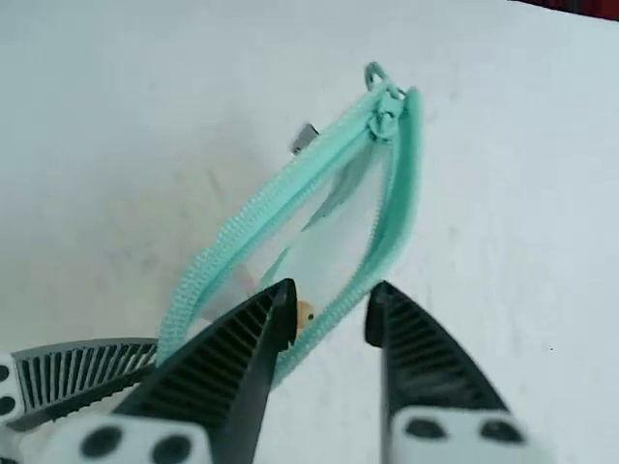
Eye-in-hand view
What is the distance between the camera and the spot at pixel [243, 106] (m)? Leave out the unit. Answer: 0.349
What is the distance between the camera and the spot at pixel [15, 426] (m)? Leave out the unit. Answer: 0.139
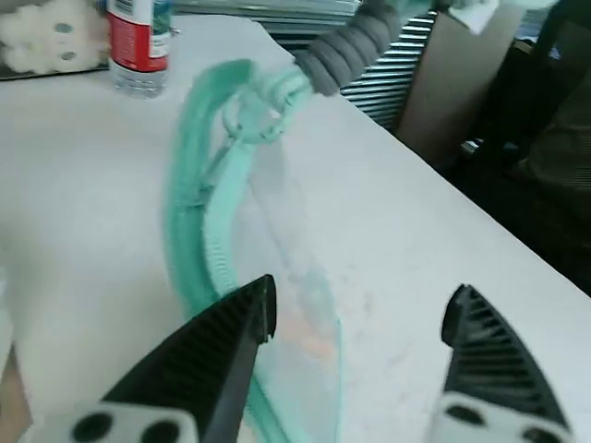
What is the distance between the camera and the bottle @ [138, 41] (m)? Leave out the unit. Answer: 0.421
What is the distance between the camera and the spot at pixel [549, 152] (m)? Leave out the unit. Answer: 0.625
